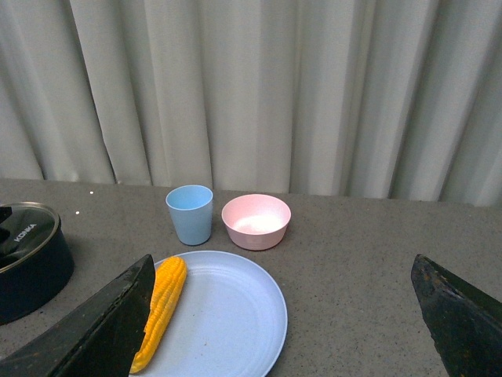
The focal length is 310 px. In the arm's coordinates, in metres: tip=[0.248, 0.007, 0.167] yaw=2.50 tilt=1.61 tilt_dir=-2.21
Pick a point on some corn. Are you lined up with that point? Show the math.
Corn: pixel (171, 272)
Going straight down, the gripper lands: below the image
Offset right in the image ≈ -0.124 m
Offset up in the image ≈ 0.244 m
Image right, in the arm's axes = (cos(yaw), sin(yaw)) = (cos(2.50), sin(2.50)) = (-0.801, 0.598)
Image up, in the arm's axes = (-sin(yaw), cos(yaw)) = (-0.598, -0.801)
Move = offset right × image right + offset up × image up = -0.124 × (-0.801, 0.598) + 0.244 × (-0.598, -0.801) = (-0.047, -0.270) m
Goal = tip + move = (0.248, 0.007) + (-0.047, -0.270) = (0.201, -0.263) m
Distance to move = √((-0.047)² + (-0.270)²) = 0.274 m
Lined up (within 0.02 m)? 0.274 ≥ 0.02, so no
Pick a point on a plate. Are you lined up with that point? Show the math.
Plate: pixel (227, 329)
Going straight down, the gripper lands: below the image
Offset right in the image ≈ -0.047 m
Offset up in the image ≈ 0.188 m
Image right, in the arm's axes = (cos(yaw), sin(yaw)) = (cos(2.50), sin(2.50)) = (-0.801, 0.598)
Image up, in the arm's axes = (-sin(yaw), cos(yaw)) = (-0.598, -0.801)
Move = offset right × image right + offset up × image up = -0.047 × (-0.801, 0.598) + 0.188 × (-0.598, -0.801) = (-0.075, -0.179) m
Goal = tip + move = (0.248, 0.007) + (-0.075, -0.179) = (0.173, -0.172) m
Distance to move = √((-0.075)² + (-0.179)²) = 0.194 m
Lined up (within 0.02 m)? 0.194 ≥ 0.02, so no
